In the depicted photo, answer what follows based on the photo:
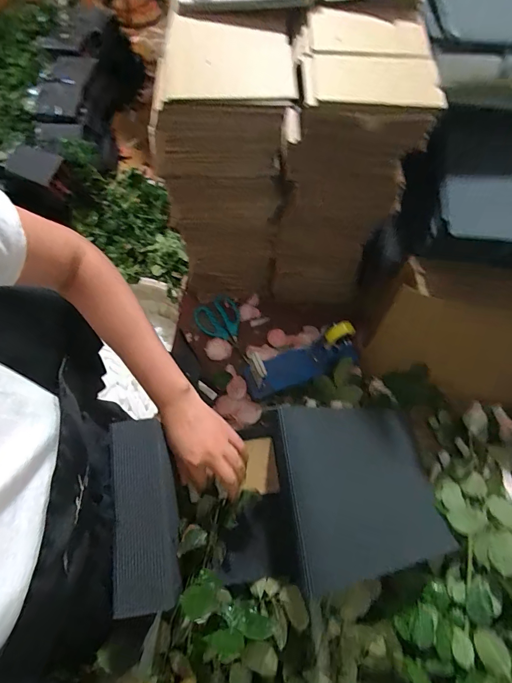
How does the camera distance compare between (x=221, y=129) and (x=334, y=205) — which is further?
(x=334, y=205)

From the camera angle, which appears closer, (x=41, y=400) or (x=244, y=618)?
(x=41, y=400)

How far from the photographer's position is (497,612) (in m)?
0.473

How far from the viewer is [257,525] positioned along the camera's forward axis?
0.555 m

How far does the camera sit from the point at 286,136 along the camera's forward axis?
0.464 metres

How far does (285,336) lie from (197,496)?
33.1cm

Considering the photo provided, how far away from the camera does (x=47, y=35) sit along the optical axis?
5.683 feet

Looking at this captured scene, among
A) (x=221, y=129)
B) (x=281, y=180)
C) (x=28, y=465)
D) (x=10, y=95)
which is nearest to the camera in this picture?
(x=28, y=465)

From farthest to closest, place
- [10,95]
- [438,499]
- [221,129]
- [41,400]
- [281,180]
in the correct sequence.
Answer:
[10,95]
[438,499]
[281,180]
[221,129]
[41,400]

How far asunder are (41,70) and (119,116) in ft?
1.639

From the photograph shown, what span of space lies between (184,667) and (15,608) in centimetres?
34.8

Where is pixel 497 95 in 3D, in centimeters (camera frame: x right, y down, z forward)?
(31.5, -31.8, 51.6)

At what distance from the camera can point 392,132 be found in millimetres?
448

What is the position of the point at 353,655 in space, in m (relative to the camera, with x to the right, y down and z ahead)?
(0.125, 0.405, 0.457)

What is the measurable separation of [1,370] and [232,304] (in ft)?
1.687

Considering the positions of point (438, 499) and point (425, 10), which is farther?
point (438, 499)

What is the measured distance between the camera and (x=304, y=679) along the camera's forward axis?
45.3 cm

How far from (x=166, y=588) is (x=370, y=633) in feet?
0.922

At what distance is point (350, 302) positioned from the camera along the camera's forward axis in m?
0.716

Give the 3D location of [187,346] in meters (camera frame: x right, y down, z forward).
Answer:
(-0.128, 0.012, 0.694)

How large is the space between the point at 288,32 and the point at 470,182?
29.4cm

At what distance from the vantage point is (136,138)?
7.207 feet

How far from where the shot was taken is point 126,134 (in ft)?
7.258
